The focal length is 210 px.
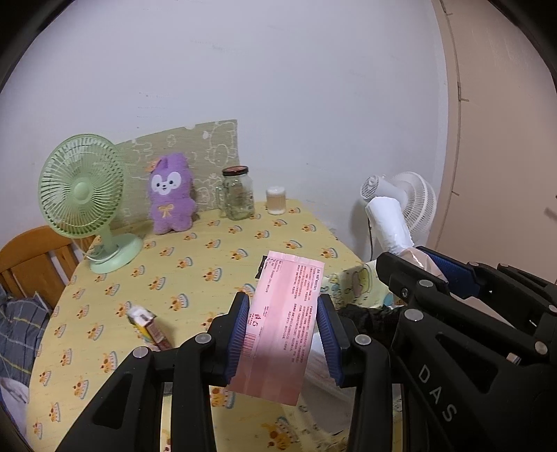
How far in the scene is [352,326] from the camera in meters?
0.086

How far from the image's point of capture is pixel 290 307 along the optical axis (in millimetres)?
116

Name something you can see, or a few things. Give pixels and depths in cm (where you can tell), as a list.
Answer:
- green patterned board [209, 146]: 56.4 cm
- small opened carton [148, 325]: 19.9 cm
- small white-capped container [276, 200]: 59.1 cm
- green desk fan [83, 201]
- dark lid [235, 171]: 52.0 cm
- purple plush rabbit [171, 194]: 50.2 cm

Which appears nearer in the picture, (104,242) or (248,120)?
(104,242)

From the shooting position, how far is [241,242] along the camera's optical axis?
0.485 metres

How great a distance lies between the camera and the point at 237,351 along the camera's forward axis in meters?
0.082

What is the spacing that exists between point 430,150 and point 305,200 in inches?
29.44

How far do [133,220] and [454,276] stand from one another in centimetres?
76.4

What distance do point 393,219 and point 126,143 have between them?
0.686m

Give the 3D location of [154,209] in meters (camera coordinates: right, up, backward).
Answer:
(-0.345, 0.092, -0.506)

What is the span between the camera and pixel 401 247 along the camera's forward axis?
120 millimetres

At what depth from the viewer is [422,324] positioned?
0.056 meters

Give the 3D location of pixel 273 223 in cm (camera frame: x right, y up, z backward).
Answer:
(-1.8, 5.2, -55.9)

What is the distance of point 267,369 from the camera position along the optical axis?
9.5cm

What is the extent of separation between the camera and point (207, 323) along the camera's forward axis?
0.289 meters

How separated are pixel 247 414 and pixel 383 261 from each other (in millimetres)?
208

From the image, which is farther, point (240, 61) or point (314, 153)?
point (314, 153)

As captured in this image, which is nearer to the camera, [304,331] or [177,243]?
[304,331]
